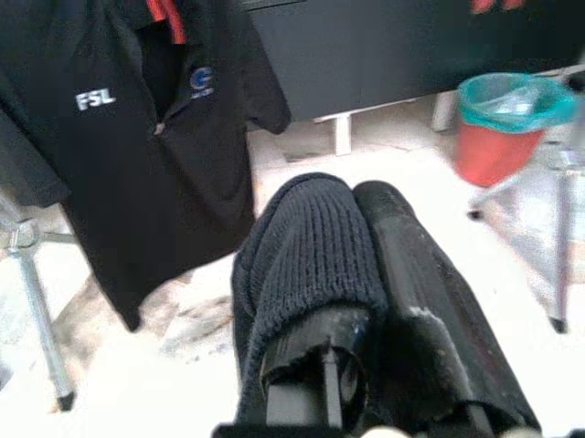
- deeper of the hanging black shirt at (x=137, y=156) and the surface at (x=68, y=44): the hanging black shirt at (x=137, y=156)
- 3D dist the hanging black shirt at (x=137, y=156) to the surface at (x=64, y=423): 58.8 cm
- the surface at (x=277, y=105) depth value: 69.5 cm
